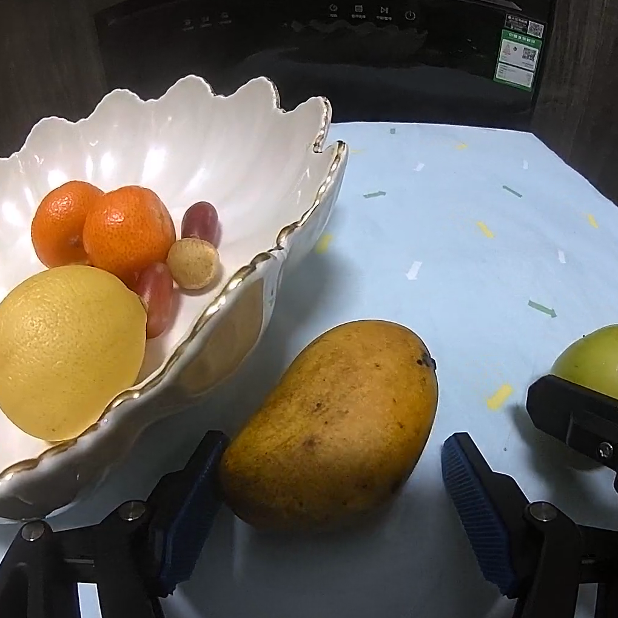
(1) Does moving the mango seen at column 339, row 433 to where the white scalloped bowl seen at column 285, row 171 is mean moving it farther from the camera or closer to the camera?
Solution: farther
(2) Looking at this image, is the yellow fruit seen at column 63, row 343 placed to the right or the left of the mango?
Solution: left
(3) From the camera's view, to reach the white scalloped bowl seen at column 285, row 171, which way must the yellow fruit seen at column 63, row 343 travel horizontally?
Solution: right
